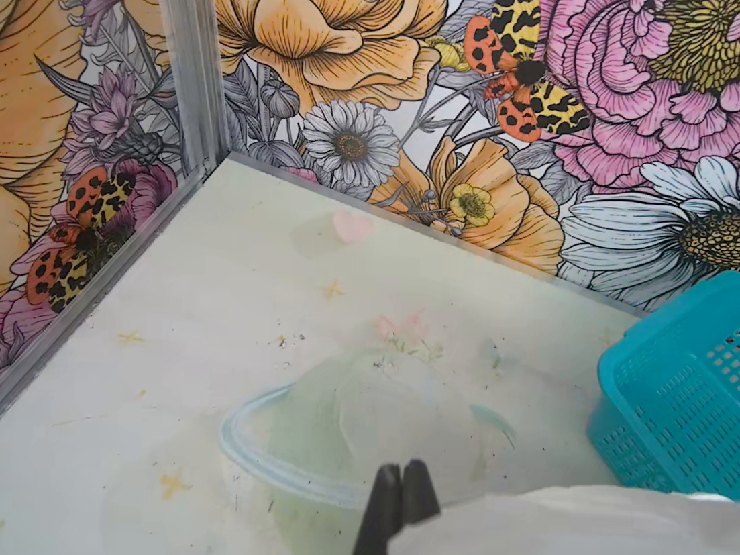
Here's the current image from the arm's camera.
Give the range difference of the spot at x=674, y=259 relative to the spot at x=15, y=78. (in millimetres)
156
Tell me the distance from the camera to the spot at x=138, y=357. (in millimetres)
447
How far does the camera sit from the spot at x=27, y=208, in millimetres?
413
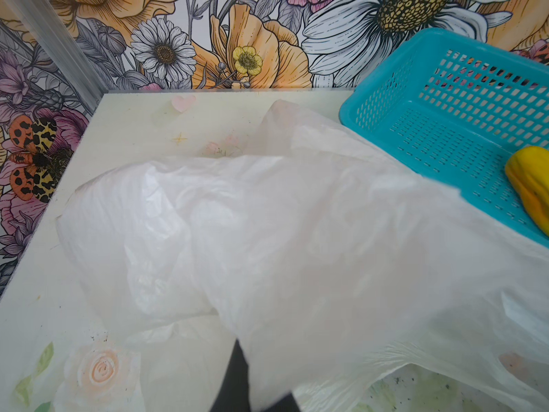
Give the range difference of the spot at x=358, y=59 relative to the spot at x=46, y=275. (in millimetres)
141
Tell me the distance from the camera to the spot at x=184, y=60. (in millimetres)
457
How far does the camera sit from the spot at x=374, y=121, in millimetres?
400
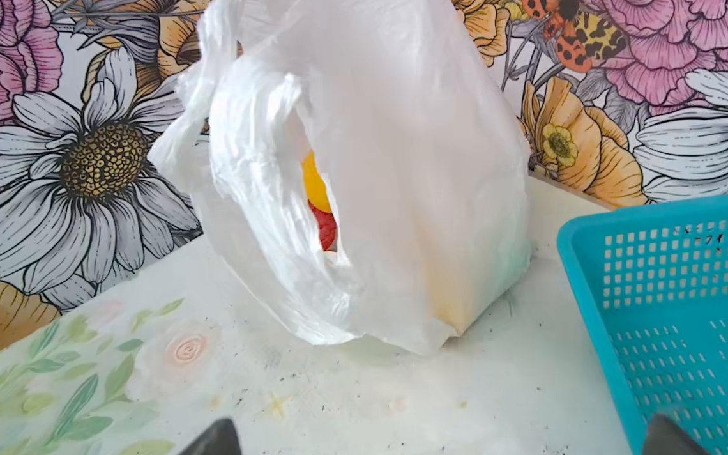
Give the range difference of the spot at x=85, y=309 relative to the spot at x=655, y=180. (in millimetres)
148
Tell me the distance from the camera to the spot at x=518, y=340. (in millimetres)
418
How far does the camera sit from the spot at x=38, y=424, in millimetres?
503
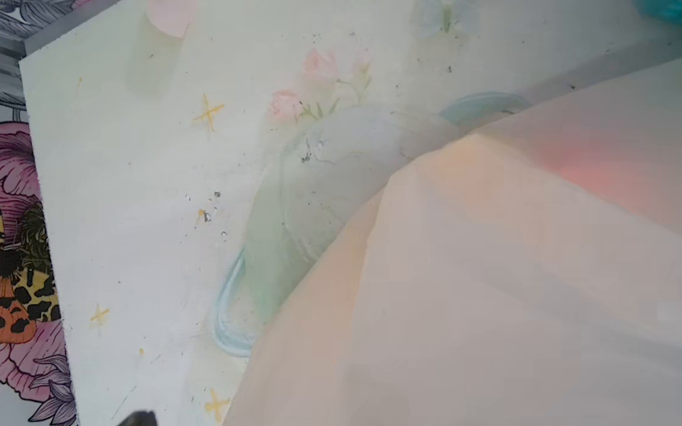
Give the range difference of the spot at x=94, y=374 relative to the spot at x=553, y=46. (in millimetres)
130
Tell me the distance from the camera to the spot at x=475, y=40. (in millimetres)
257
How far does the camera sit from the spot at x=191, y=115, in millimetres?
337
